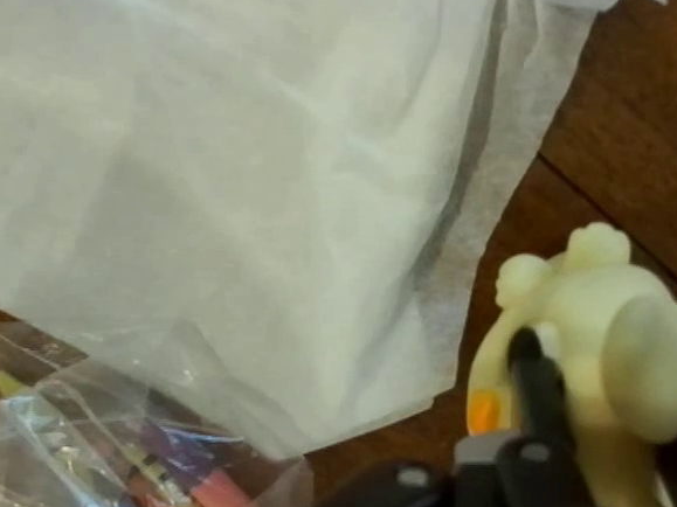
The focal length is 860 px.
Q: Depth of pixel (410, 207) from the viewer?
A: 21.8 centimeters
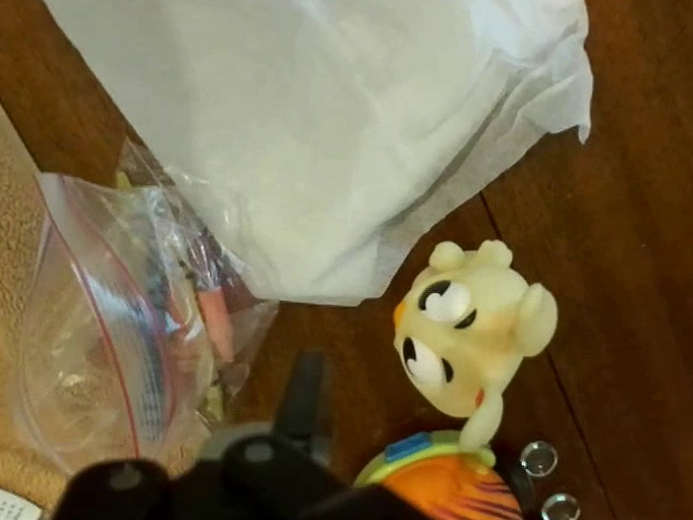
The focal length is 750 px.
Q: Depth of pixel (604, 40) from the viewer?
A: 32.6 centimeters
